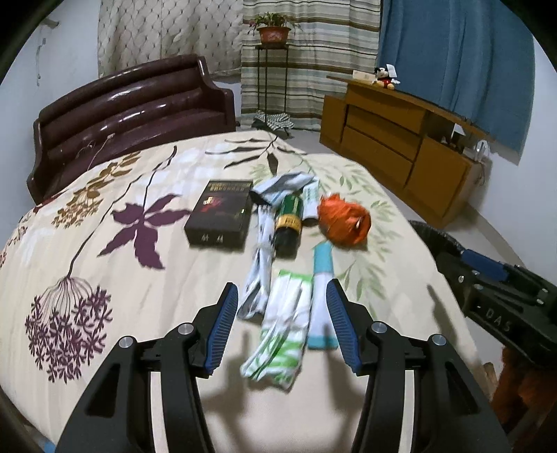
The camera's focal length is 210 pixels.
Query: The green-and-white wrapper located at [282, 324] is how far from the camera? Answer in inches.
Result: around 4.9 inches
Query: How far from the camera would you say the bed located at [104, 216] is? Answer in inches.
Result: around 8.7 inches
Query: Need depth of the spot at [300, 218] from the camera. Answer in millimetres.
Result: around 213 millimetres
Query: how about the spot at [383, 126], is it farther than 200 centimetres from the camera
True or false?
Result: false
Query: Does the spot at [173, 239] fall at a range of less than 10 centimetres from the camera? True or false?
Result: false
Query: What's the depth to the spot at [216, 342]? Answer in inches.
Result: around 2.9 inches
